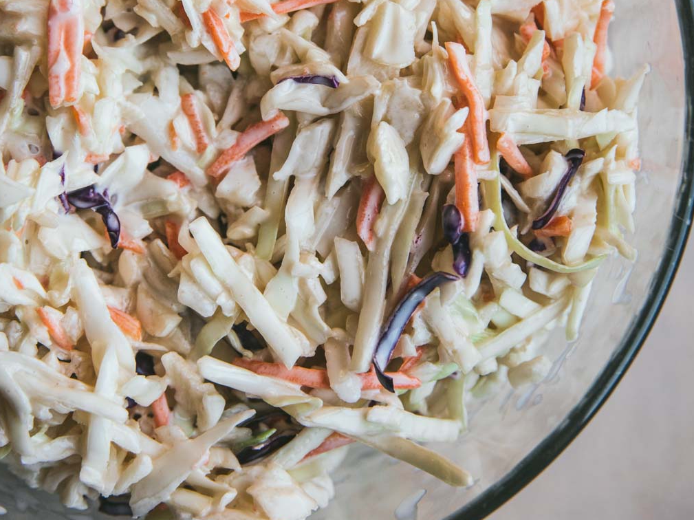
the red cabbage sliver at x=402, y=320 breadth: 4 millimeters.
